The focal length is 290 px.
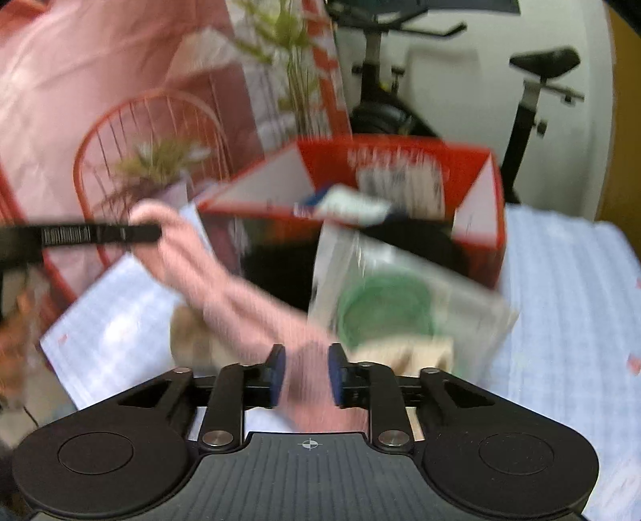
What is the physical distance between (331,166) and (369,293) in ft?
0.970

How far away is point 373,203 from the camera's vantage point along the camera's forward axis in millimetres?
380

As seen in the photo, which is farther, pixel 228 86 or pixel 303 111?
pixel 303 111

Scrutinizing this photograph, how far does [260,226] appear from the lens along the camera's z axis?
0.904 ft

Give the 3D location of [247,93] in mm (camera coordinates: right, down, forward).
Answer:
(-163, -513, 698)

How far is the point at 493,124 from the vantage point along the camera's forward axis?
898 millimetres

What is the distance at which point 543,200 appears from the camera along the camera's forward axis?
0.912 metres

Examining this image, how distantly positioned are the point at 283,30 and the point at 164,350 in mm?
905

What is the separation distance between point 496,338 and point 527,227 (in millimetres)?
320

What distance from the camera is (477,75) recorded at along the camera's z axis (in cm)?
81.9

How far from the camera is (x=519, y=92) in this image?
0.736m

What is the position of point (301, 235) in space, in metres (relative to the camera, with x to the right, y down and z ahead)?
(-0.005, -0.038, 0.255)

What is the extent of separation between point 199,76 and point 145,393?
0.773 m

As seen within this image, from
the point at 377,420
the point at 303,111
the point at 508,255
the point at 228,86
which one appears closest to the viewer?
the point at 377,420

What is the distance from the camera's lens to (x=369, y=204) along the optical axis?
37.8 centimetres

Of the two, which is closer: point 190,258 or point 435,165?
point 190,258

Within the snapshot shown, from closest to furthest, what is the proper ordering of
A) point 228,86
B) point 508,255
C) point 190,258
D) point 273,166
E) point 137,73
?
1. point 190,258
2. point 508,255
3. point 273,166
4. point 137,73
5. point 228,86

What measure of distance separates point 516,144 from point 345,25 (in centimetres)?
63.6

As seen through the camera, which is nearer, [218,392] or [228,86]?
[218,392]

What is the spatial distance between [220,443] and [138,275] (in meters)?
0.508

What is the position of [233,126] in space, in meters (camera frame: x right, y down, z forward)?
(-0.197, -0.416, 0.715)

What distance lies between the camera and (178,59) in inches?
20.54

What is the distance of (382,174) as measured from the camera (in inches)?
15.98
